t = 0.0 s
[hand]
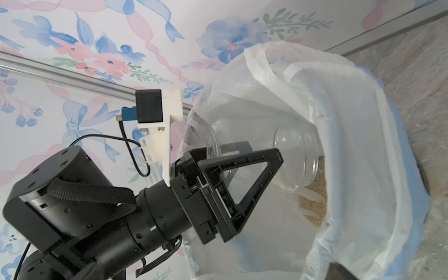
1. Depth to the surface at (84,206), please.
About 18.6 cm
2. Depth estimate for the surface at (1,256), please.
About 52.3 cm
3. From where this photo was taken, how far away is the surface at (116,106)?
About 74.4 cm
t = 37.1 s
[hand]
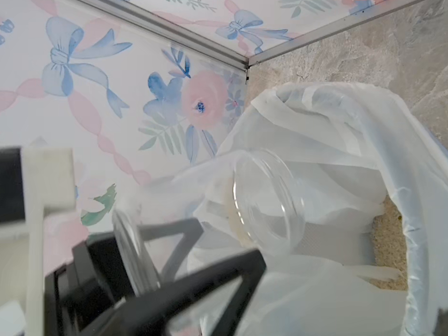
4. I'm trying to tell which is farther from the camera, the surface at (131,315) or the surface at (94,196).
The surface at (94,196)
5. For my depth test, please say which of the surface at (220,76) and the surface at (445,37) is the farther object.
The surface at (220,76)
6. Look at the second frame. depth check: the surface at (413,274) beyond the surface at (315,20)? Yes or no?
No
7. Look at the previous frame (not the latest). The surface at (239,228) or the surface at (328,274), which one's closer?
The surface at (328,274)
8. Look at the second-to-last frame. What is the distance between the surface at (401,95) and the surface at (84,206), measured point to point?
About 43.9 cm
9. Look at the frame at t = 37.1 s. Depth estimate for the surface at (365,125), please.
About 19.2 cm
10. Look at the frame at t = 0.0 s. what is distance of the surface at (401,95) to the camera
About 36.4 cm
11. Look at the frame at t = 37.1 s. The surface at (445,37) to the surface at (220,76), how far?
About 57.3 cm
